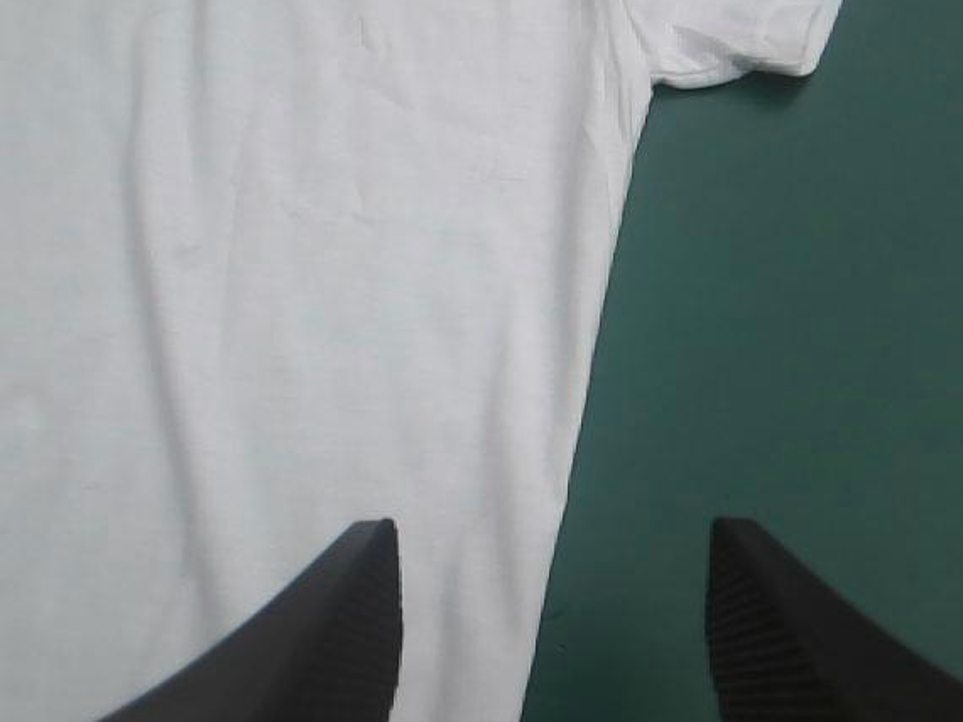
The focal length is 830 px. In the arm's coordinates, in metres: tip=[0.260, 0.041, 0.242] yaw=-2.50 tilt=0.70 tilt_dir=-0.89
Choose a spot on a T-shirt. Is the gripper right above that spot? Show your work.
T-shirt: at (304, 298)
Where the gripper would land: (555, 623)
Error right in the image: about -0.094 m
Error up in the image: about 0.114 m
Image right, in the arm's axes = (cos(yaw), sin(yaw)) = (cos(-2.50), sin(-2.50)) = (-0.801, -0.598)
Image up, in the arm's axes = (-sin(yaw), cos(yaw)) = (0.598, -0.801)
Move = error right * image right + error up * image up = -0.094 * (-0.801, -0.598) + 0.114 * (0.598, -0.801) = (0.143, -0.035) m
Goal = tip + move = (0.260, 0.041) + (0.143, -0.035) = (0.403, 0.006) m
Distance to move = sqrt(0.143^2 + (-0.035)^2) = 0.147 m
Lined up (within 0.02 m)? 0.147 >= 0.02, so no
